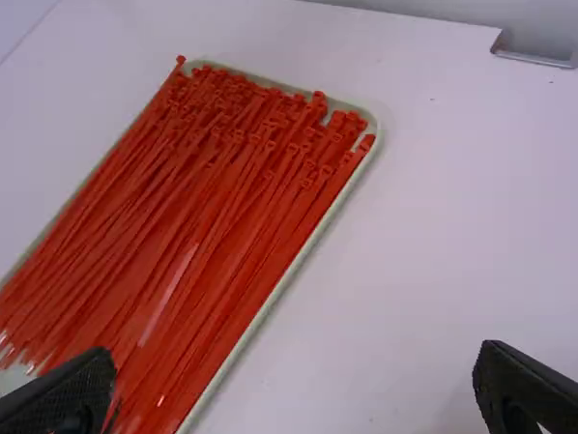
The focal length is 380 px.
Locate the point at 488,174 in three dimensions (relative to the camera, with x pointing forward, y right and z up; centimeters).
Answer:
(26.6, 14.1, 3.0)

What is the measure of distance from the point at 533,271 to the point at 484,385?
173 mm

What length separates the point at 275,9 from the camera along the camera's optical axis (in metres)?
0.44

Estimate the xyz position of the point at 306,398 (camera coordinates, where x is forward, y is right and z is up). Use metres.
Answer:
(0.241, 0.011, -0.117)

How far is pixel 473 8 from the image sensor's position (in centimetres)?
34.0

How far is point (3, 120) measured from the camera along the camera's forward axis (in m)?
0.55

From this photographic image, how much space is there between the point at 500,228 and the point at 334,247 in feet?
0.37

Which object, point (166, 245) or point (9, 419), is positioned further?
point (166, 245)

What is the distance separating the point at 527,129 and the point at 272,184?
19.3 cm

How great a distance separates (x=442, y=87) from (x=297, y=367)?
249 millimetres

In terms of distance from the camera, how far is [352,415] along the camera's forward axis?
22.7 cm

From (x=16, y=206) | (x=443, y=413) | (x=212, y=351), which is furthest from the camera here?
(x=16, y=206)

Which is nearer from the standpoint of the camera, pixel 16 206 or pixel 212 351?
pixel 212 351

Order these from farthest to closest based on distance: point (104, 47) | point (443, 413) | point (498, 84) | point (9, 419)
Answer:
point (104, 47), point (498, 84), point (443, 413), point (9, 419)

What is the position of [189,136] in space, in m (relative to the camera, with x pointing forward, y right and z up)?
(0.368, -0.096, 0.077)

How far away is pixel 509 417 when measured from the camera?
3.17 inches

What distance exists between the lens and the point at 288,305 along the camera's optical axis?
0.898ft

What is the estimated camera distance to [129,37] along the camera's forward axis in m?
0.53

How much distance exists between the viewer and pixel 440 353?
226 mm

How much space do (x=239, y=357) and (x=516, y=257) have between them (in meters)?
0.20

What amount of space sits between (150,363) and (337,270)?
0.16 meters

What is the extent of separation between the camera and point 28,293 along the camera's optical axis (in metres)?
0.36

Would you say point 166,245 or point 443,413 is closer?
point 443,413
